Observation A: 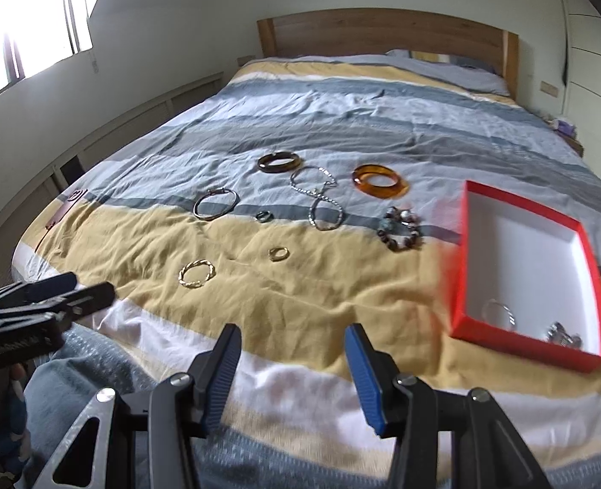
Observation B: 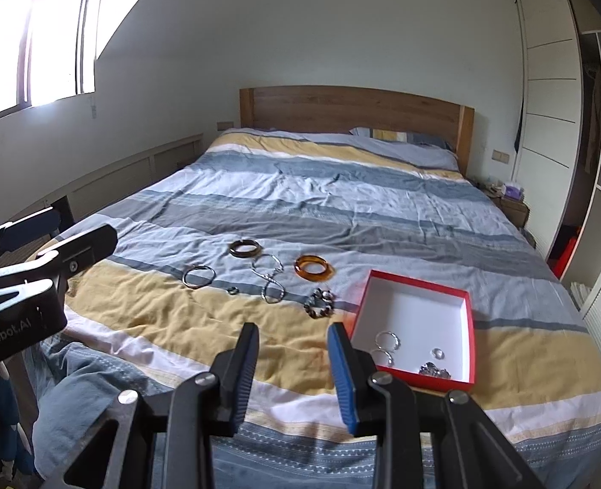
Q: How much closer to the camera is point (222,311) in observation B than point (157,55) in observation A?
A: 777 mm
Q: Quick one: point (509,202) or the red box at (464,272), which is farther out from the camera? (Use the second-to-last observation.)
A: point (509,202)
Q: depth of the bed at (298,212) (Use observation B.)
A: 799 mm
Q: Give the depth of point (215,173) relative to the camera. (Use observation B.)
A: 1193 mm
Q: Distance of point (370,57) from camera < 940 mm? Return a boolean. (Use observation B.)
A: false
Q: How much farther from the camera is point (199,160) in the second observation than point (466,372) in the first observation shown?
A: 1256 mm
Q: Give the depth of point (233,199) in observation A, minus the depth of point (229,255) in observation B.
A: -209 mm
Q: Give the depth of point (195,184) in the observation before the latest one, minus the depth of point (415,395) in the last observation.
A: 351 mm
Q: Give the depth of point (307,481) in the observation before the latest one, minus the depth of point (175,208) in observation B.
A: -702 mm
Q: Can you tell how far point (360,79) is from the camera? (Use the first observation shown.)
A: 1052 mm
